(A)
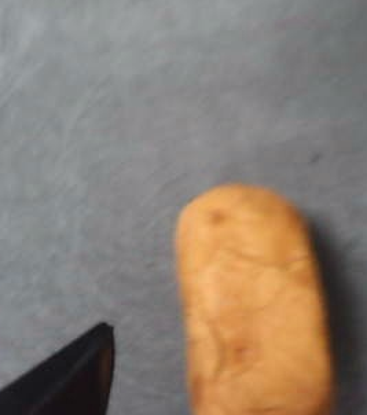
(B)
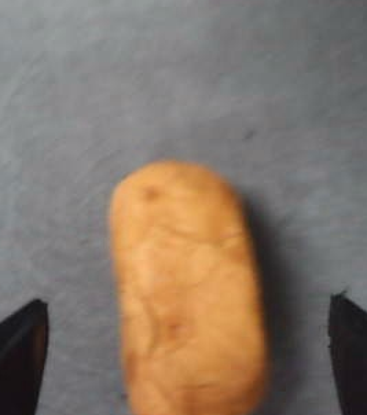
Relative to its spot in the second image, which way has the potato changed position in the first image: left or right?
right
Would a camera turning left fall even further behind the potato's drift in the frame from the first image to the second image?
no
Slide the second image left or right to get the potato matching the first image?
right
